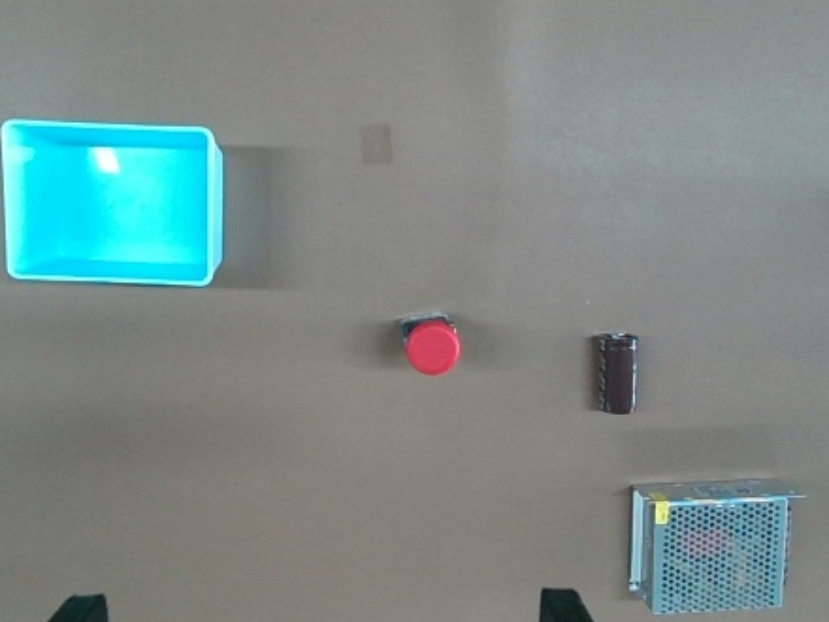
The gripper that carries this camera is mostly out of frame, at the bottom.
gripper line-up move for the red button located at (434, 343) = right: 2 in and up: 1 in
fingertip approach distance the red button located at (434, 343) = 14 in
